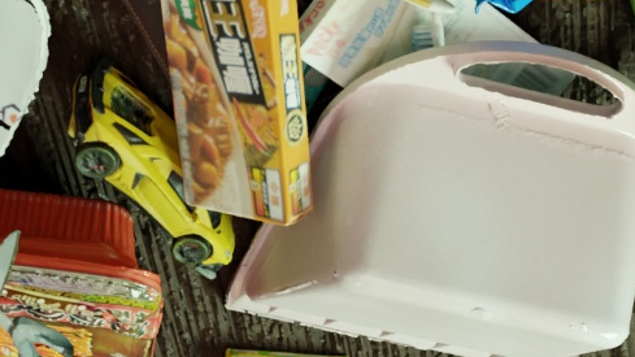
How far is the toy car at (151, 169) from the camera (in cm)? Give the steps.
Opposite edges: (71, 99), (234, 246)
Physical size: about 13.0 cm
Size in pixels = sqrt((234 - 71)^2 + (246 - 99)^2) = 219 px
Focal length: about 1190 px
Depth = focal length * physical size / size in pixels = 1190 * 13.0 / 219 = 70.6 cm
